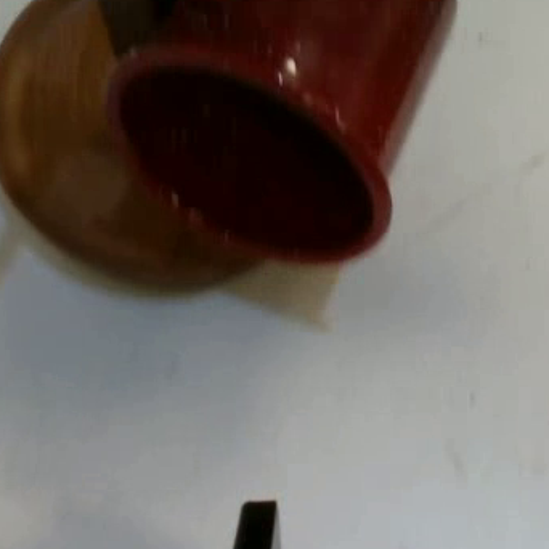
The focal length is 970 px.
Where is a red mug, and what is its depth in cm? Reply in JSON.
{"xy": [211, 103], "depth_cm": 35.0}
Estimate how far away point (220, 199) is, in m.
0.353
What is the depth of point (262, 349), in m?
0.387
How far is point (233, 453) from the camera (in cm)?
37.4
